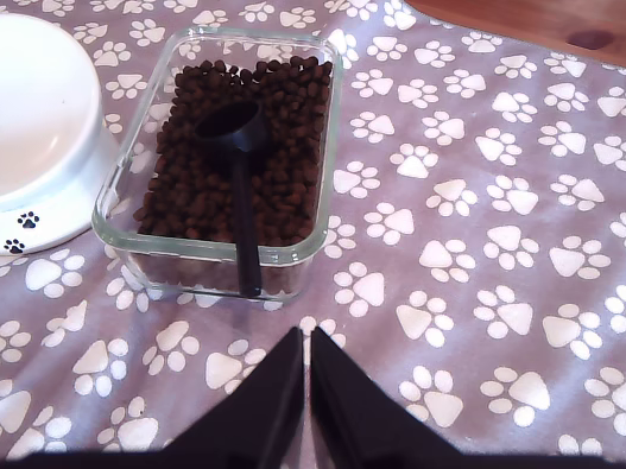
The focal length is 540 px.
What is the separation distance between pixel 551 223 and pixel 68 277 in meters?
0.302

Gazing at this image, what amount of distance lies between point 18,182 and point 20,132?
0.058m

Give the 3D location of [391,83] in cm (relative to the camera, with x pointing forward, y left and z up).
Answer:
(42.9, -6.2, 12.0)

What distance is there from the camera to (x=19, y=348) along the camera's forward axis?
298 mm

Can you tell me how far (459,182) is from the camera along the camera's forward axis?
36.7cm

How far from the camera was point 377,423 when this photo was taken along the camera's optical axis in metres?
0.086

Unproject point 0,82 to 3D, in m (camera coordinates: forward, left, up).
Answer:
(0.341, 0.201, 0.098)

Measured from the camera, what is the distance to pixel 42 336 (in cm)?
30.3

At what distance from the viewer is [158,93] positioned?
1.088 feet

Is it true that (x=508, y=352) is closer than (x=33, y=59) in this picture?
Yes

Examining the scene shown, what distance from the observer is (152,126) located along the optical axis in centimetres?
32.1

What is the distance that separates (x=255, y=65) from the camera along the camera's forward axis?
385 mm

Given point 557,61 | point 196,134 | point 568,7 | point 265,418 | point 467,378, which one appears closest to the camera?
point 265,418

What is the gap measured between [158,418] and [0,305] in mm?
123

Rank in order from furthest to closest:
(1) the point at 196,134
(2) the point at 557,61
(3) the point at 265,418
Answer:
1. (2) the point at 557,61
2. (1) the point at 196,134
3. (3) the point at 265,418

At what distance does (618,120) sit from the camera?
1.310ft

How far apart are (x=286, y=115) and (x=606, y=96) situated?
0.819ft

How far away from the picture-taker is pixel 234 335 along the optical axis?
0.991 feet

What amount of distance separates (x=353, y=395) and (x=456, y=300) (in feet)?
0.759

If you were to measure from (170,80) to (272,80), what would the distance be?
2.65 inches

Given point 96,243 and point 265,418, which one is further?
point 96,243

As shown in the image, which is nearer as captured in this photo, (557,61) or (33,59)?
(33,59)

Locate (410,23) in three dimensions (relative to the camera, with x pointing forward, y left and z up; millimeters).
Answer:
(475, -85, 186)
